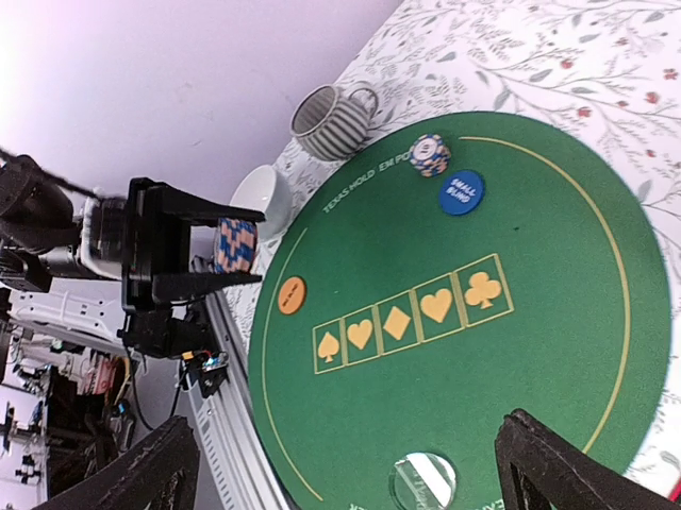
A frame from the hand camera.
Turning the photo 90 degrees so its right edge becomes the bottom, would the blue disc at (462,193) be below or above the gripper?

below

If the gripper closed right now aiming at the blue disc at (462,193), on which side of the gripper, from the camera's view, would the blue disc at (462,193) be left behind, left or right?

right

